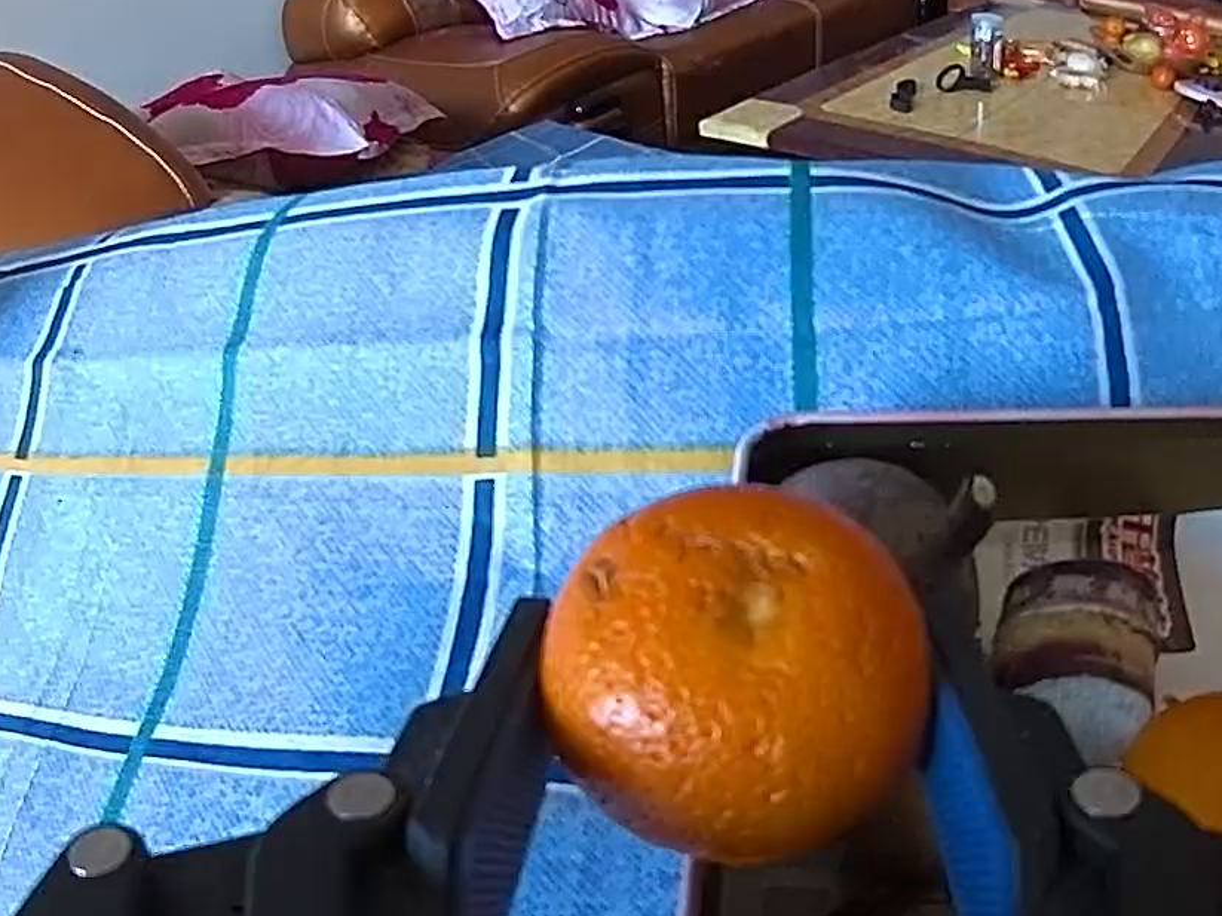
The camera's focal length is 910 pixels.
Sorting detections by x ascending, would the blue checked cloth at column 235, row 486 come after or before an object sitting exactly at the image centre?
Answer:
Before
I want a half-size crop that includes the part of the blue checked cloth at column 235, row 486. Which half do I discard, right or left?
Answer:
Right
